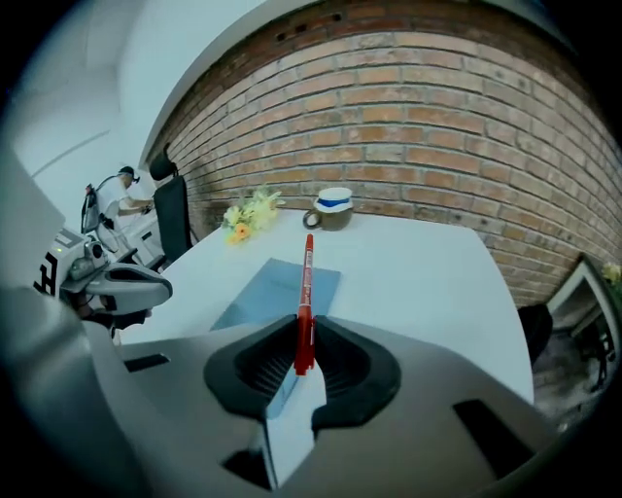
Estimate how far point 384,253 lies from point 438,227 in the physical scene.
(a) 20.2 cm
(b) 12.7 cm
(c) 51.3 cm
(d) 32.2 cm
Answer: a
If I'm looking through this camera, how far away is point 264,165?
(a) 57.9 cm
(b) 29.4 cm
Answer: a
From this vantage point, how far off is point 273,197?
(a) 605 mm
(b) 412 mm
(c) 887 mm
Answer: b
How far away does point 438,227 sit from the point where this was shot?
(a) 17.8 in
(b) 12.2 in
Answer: b
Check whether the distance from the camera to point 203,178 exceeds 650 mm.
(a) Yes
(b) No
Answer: a
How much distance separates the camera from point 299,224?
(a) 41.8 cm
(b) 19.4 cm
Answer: a
